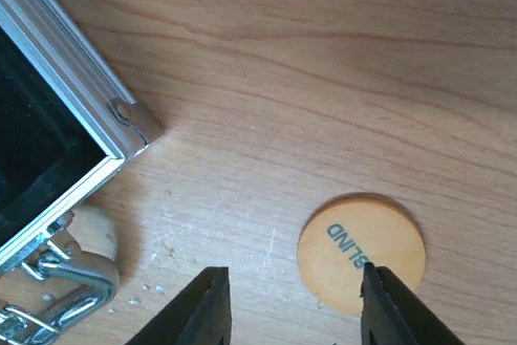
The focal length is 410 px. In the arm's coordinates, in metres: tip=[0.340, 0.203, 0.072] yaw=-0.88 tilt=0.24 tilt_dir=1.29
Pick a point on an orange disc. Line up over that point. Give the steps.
Orange disc: pixel (360, 252)
Where the gripper would land: (319, 190)
Gap right in the picture ≈ 0.016 m
Gap up in the picture ≈ -0.023 m
Picture right, in the arm's axes = (cos(yaw), sin(yaw)) = (cos(-0.88), sin(-0.88)) = (0.637, -0.771)
Picture up, in the arm's axes = (-sin(yaw), cos(yaw)) = (0.771, 0.637)
Move = gap right × picture right + gap up × picture up = 0.016 × (0.637, -0.771) + (-0.023) × (0.771, 0.637) = (-0.008, -0.027) m
Target = tip + move = (0.340, 0.203) + (-0.008, -0.027) = (0.332, 0.176) m
Distance to move = √((-0.008)² + (-0.027)²) = 0.028 m
Lined up before moving (within 0.02 m)? 0.028 ≥ 0.02, so no
